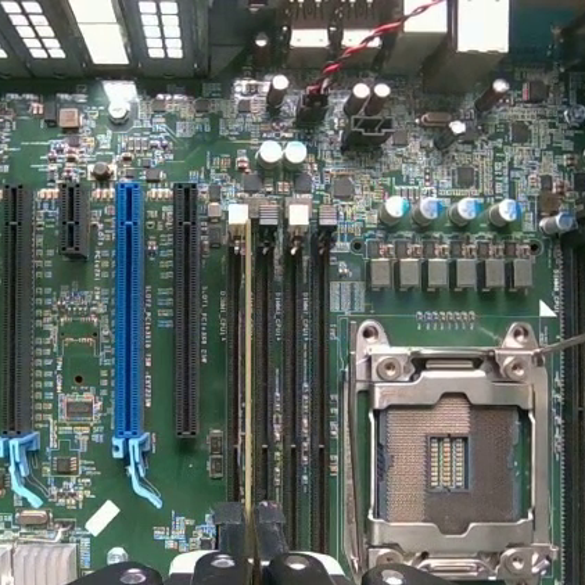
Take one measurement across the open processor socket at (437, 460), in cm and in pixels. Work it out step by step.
True span ≈ 7.5 cm
Opposite edges: (348, 459), (549, 462)
Apparent span = √((549 - 348)² + (462 - 459)²) = 201 px
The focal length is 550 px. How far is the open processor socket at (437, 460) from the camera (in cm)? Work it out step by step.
Distance from the camera = focal length · true span / apparent span = 550 · 7.5 / 201 = 20.5 cm
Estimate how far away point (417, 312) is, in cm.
20.3
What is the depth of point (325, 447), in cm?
20.0
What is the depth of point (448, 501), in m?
0.20
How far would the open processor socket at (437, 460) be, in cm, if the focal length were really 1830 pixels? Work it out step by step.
Distance from the camera = focal length · true span / apparent span = 1830 · 7.5 / 201 = 68.3 cm
